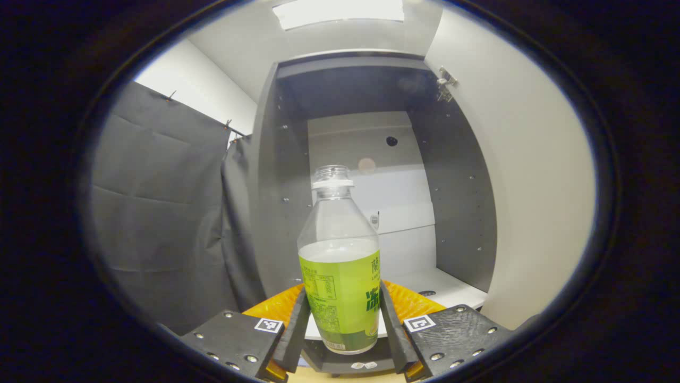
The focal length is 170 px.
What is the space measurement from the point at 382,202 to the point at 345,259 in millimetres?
290

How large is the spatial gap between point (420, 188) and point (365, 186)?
0.445ft

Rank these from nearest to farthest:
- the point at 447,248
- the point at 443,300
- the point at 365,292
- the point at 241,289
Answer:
1. the point at 365,292
2. the point at 443,300
3. the point at 447,248
4. the point at 241,289

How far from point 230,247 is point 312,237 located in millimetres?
836

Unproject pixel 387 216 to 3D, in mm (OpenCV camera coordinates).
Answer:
(108, 57, 371)

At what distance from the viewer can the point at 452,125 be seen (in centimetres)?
25.4

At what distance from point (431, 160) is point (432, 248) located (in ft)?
0.792

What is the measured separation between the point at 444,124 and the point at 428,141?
0.076 meters

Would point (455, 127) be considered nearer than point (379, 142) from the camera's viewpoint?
Yes

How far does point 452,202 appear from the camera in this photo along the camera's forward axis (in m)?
0.302

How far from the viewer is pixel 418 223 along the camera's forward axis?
0.364m

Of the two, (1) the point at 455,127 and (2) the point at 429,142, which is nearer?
(1) the point at 455,127

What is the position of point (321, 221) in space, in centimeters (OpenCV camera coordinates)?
(-1.3, 2.2, 12.0)

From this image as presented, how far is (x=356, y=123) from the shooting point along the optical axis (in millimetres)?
419

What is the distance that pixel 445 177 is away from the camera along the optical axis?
0.315m

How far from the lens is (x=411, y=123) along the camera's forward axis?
41.1 centimetres

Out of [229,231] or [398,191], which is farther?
[229,231]

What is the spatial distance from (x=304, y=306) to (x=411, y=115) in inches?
20.18

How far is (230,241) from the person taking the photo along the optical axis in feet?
2.310

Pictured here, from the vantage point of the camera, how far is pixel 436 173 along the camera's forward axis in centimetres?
34.5

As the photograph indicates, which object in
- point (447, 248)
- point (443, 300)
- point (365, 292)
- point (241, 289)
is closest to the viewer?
point (365, 292)

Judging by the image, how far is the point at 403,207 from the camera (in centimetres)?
37.3

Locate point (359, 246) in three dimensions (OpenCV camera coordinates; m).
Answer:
(0.014, 0.041, 0.110)
